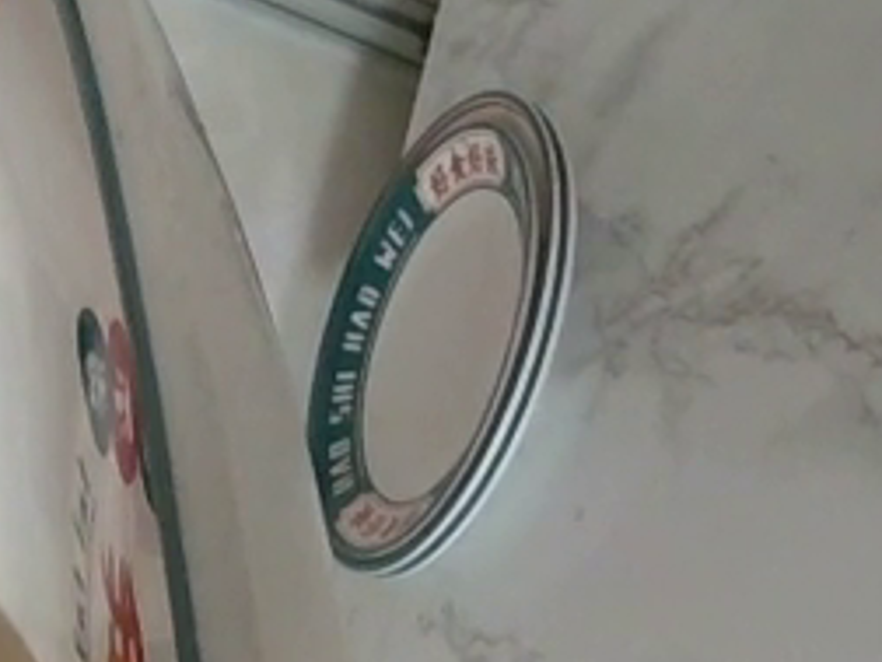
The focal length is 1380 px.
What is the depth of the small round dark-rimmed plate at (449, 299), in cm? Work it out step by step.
Actual size ≈ 19.0 cm
Opposite edges: (360, 569), (516, 101)
Apparent size = √((516 − 360)² + (569 − 101)²) = 493 px
Depth = focal length × actual size / apparent size = 1380 × 19.0 / 493 = 53.2 cm
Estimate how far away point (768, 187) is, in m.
0.422
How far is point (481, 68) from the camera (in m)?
0.642
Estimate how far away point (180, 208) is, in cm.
7.2
